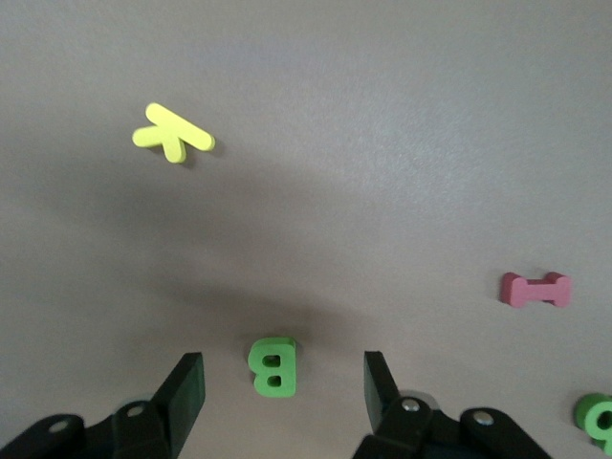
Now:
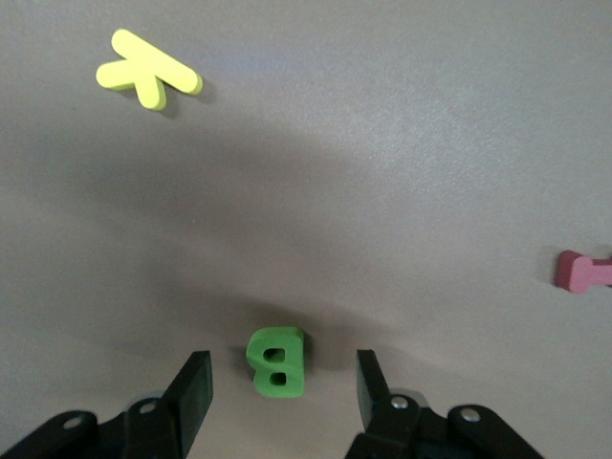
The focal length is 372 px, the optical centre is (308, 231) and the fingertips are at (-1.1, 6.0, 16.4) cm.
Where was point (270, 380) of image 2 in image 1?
[267, 382]
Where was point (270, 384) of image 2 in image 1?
[267, 386]
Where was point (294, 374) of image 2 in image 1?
[287, 377]
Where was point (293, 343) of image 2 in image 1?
[287, 351]
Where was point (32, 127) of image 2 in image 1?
[77, 175]
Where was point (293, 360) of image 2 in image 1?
[287, 366]
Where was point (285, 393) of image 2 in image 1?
[280, 393]
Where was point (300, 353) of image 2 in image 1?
[293, 359]
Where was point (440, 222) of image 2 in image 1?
[406, 250]
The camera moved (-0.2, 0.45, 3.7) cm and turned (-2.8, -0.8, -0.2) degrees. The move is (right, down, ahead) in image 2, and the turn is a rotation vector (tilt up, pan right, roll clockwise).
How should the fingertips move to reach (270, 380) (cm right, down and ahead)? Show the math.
Same point in image 1: (267, 382)
Lens distortion: small
With the camera's turn undone = (267, 382) rotated by (2.8, 0.8, 0.2) degrees = (272, 361)
Shift in y = 361 - 380 = -19 px
Pixels from centre = 361 - 231 = 130 px
Depth = (focal length * move down - pixels from centre * move ahead) / shift = (372 * 0.45 - 130 * 3.7) / (-19) = (167.4 - 481) / (-19) = -313.6 / (-19) = 16.5 cm
Right of the camera = (x - centre x) * depth / focal length = (270 - 308) * 16.5 / 372 = -1.7 cm
Down from the camera = (y - centre y) * depth / focal length = (380 - 231) * 16.5 / 372 = 6.6 cm
From the fingertips = (right, down, depth) - fingertips = (-1.7, 6.6, 16.5) - (-1.1, 6.0, 16.4) = (-0.6, 0.6, 0.1) cm
Between the fingers? yes
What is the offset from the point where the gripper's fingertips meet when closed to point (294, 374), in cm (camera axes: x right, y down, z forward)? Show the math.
Same point in image 1: (287, 377)
Lens distortion: small
With the camera's turn undone = (287, 377) rotated by (2.8, 0.8, 0.2) degrees = (292, 356)
Shift in y = 356 - 374 = -18 px
Pixels from centre = 356 - 231 = 125 px
Depth = (focal length * move down - pixels from centre * move ahead) / shift = (372 * 0.45 - 125 * 3.7) / (-18) = (167.4 - 462.5) / (-18) = -295.1 / (-18) = 16.4 cm
Right of the camera = (x - centre x) * depth / focal length = (294 - 308) * 16.4 / 372 = -0.6 cm
Down from the camera = (y - centre y) * depth / focal length = (374 - 231) * 16.4 / 372 = 6.3 cm
From the fingertips = (right, down, depth) - fingertips = (-0.6, 6.3, 16.4) - (-1.1, 6.0, 16.4) = (0.5, 0.3, 0.0) cm
Between the fingers? yes
